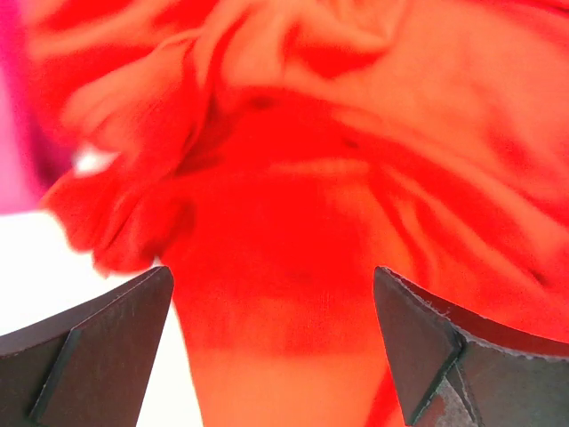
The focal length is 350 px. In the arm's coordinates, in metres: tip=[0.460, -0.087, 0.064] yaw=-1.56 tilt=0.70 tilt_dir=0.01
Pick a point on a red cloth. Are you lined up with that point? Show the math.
Red cloth: pixel (307, 144)
Where the gripper would land if lowered straight down: (273, 254)
Offset right in the picture ≈ 0.016 m
Offset up in the picture ≈ 0.057 m
Picture right, in the arm's axes = (cos(yaw), sin(yaw)) = (cos(-1.56), sin(-1.56)) = (0.011, -1.000)
Picture up, in the arm's axes = (-sin(yaw), cos(yaw)) = (1.000, 0.011)
Move = offset right * picture right + offset up * picture up = 0.016 * (0.011, -1.000) + 0.057 * (1.000, 0.011) = (0.057, -0.015) m
Target = tip + move = (0.460, -0.087) + (0.057, -0.015) = (0.517, -0.102) m
Length of the move = sqrt(0.057^2 + (-0.015)^2) = 0.059 m
Lined up (within 0.02 m)? 0.059 >= 0.02, so no
